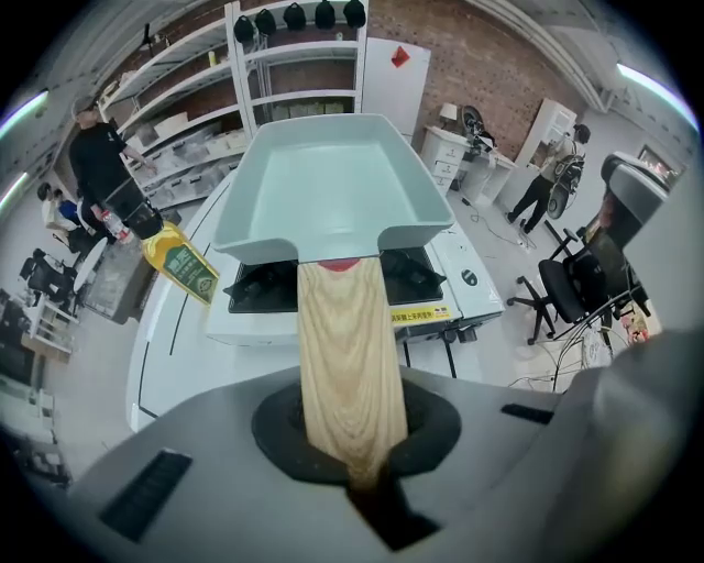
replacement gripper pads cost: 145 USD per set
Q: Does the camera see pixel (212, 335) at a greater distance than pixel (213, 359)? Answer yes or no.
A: No
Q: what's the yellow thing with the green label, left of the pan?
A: It's a bottle that looks like cooking oil.
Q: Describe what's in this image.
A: A fisheye view of a gripper holding a pale green pan by its handle over a portable stove on a white table, with people, shelves and office chairs in the room behind.
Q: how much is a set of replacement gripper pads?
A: A set costs 145 USD.
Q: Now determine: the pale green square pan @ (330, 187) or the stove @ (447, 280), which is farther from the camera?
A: The stove, I'd say.
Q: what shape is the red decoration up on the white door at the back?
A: Diamond
